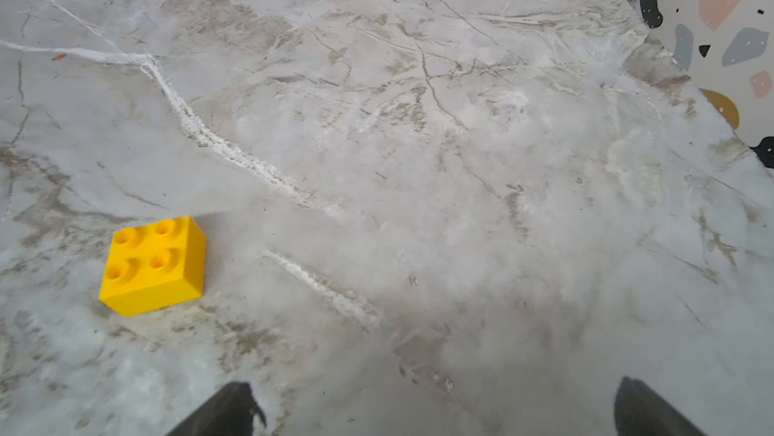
To get my fingers lined up with the yellow brick @ (152,277), which way and how far do I move sideways? Report lengths in millimeters.
Answer:
left 121 millimeters
How far ahead of the fingertips is the yellow brick @ (152,277), measured along the gripper's pointing direction? Report lengths in millimeters.
Answer:
approximately 62 millimeters
